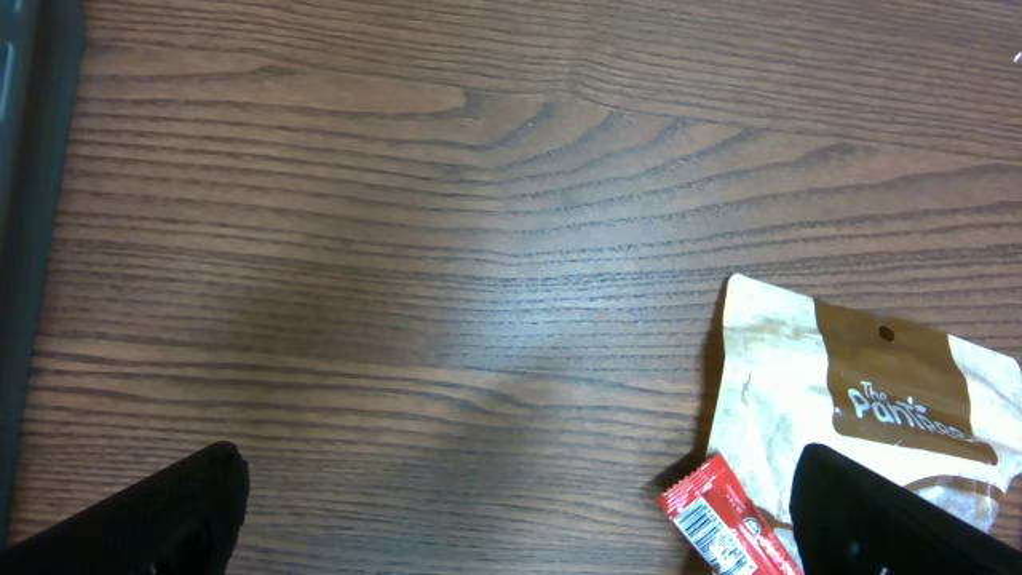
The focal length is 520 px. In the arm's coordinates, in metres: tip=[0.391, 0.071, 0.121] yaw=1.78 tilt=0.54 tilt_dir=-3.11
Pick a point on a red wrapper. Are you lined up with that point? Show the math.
Red wrapper: at (708, 505)
Going straight down, the gripper lands at: (479, 390)
Offset right in the picture ~ 0.094 m
Offset up in the picture ~ -0.045 m
Picture right, in the arm's axes = (cos(yaw), sin(yaw)) = (cos(1.78), sin(1.78)) = (-0.208, 0.978)
Picture up, in the arm's axes = (-sin(yaw), cos(yaw)) = (-0.978, -0.208)
Move = offset right * picture right + offset up * picture up = 0.094 * (-0.208, 0.978) + (-0.045) * (-0.978, -0.208) = (0.024, 0.101) m
Target = tip + move = (0.391, 0.071) + (0.024, 0.101) = (0.415, 0.172) m
Length of the move = sqrt(0.024**2 + 0.101**2) = 0.104 m
Lined up (within 0.02 m)? 0.104 >= 0.02, so no
